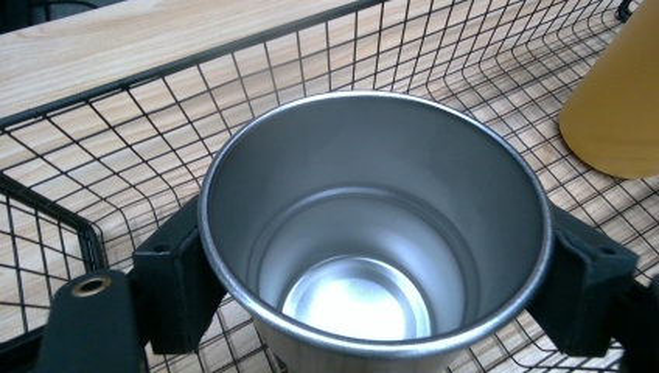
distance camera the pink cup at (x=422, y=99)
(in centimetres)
I don't see the pink cup anywhere in the frame.
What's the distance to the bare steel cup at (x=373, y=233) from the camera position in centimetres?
It's 12.2 cm away.
